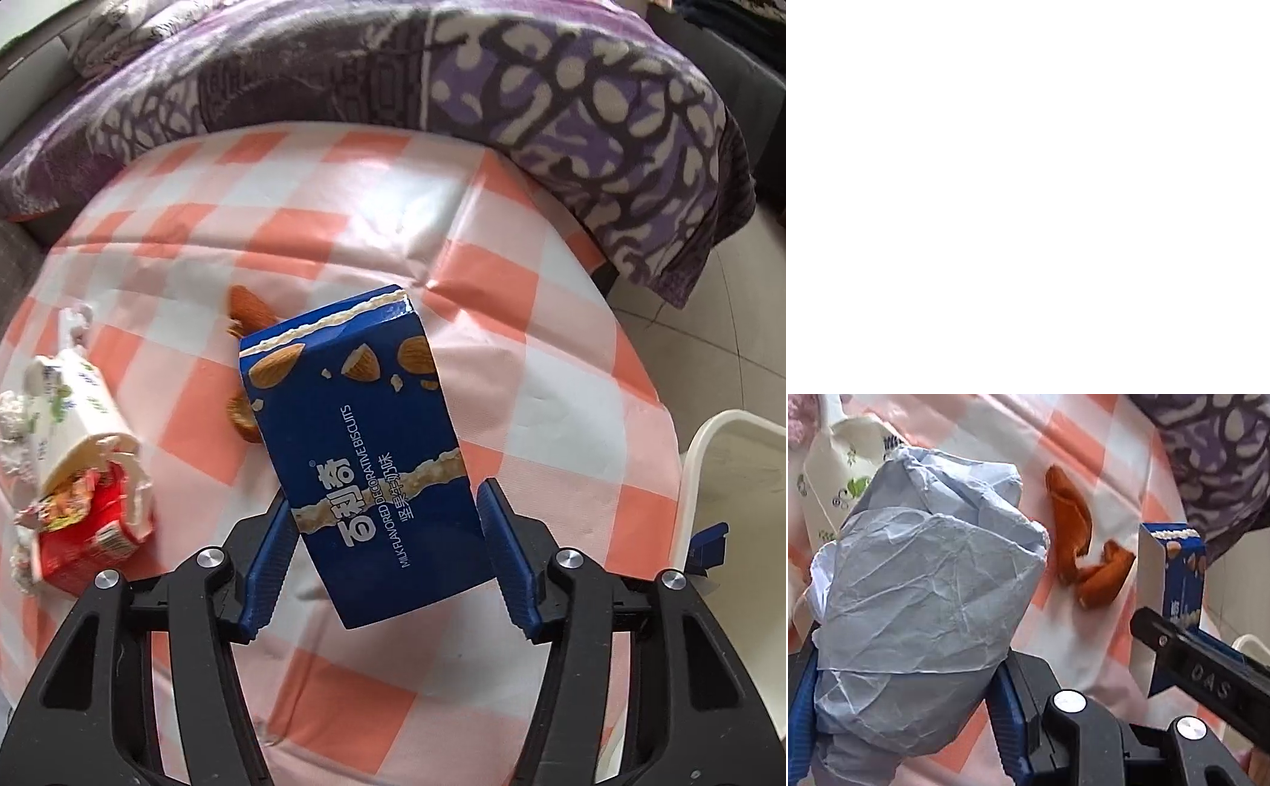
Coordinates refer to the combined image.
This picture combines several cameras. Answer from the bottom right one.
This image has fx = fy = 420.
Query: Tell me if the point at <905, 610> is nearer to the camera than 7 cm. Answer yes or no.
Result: No
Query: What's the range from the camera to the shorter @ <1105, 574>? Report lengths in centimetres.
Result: About 27.9 cm from the camera.
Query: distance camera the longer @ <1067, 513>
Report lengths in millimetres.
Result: It's roughly 281 mm from the lens.
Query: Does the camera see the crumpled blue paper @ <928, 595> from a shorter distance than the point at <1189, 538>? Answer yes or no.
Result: Yes
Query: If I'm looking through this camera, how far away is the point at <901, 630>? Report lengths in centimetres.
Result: 8.9 cm or so.
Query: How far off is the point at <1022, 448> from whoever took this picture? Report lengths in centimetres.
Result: It's about 29.2 cm away.
